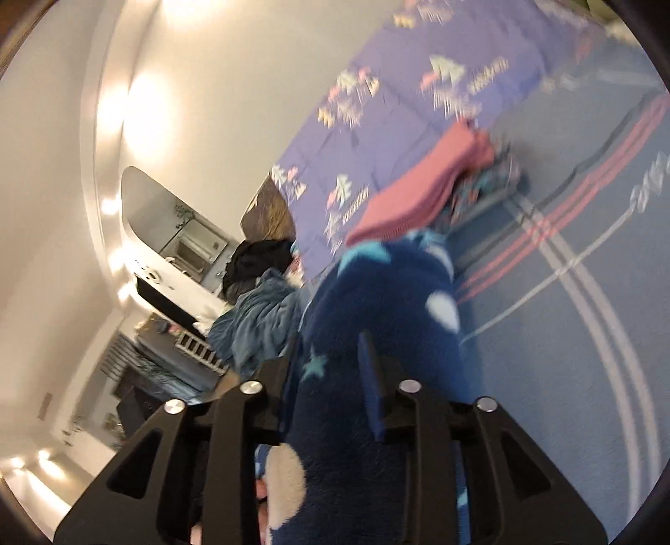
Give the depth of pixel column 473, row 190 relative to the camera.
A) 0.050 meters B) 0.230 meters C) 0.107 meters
B)
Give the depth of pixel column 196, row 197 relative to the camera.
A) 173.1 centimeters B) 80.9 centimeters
A)
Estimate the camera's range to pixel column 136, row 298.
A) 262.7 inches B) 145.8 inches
B)
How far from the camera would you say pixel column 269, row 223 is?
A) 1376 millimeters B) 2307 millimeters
A)
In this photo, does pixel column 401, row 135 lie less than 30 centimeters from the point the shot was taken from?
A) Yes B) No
B)
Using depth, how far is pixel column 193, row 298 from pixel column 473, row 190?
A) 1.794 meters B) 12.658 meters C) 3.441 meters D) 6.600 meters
C)
